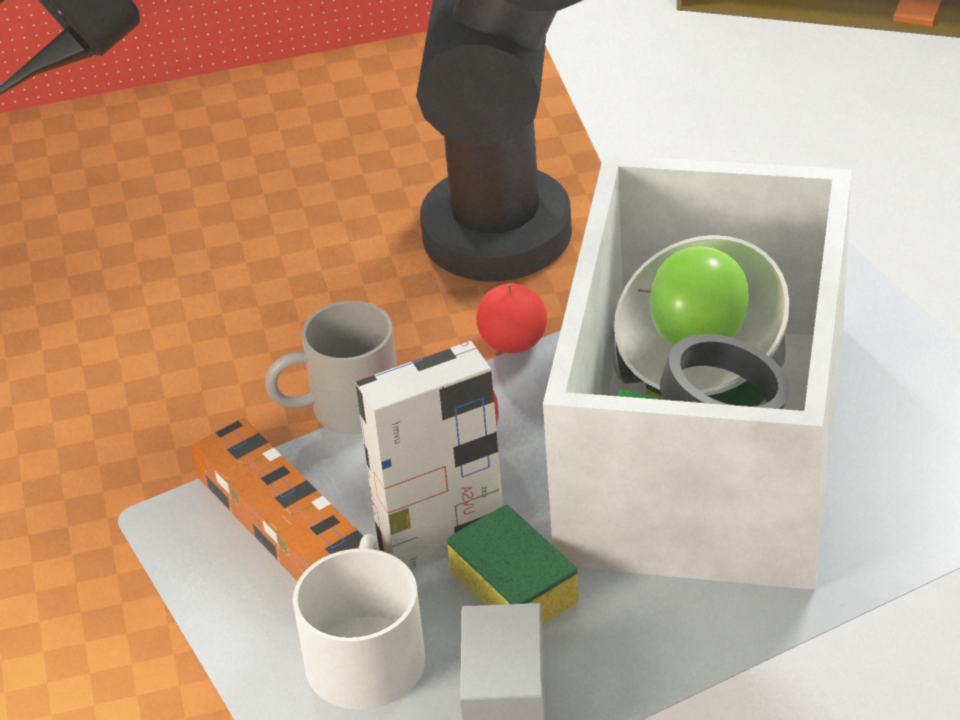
Camera distance of the mug @ (333, 363)?
(A) 2.7 meters
(B) 1.8 meters
(B)
Distance of the box @ (430, 451) from the lens?
(A) 3.2 meters
(B) 1.7 meters
(C) 6.1 meters
(B)
Give me the depth of the point at (694, 218).
(A) 0.5 meters
(B) 1.9 meters
(C) 1.0 meters
(D) 0.3 meters
(B)
how far the mug @ (333, 363) from the block @ (502, 663)
(A) 0.7 meters
(B) 0.2 meters
(C) 0.3 meters
(C)
dist the point at (504, 291) to the box @ (430, 451)?
(A) 0.3 meters
(B) 1.3 meters
(C) 0.1 meters
(D) 0.6 meters
(A)
Tell me how far into the scene the point at (553, 453) sits, measured from the camera.
(A) 0.3 meters
(B) 1.0 meters
(C) 1.7 meters
(D) 0.5 meters
(C)
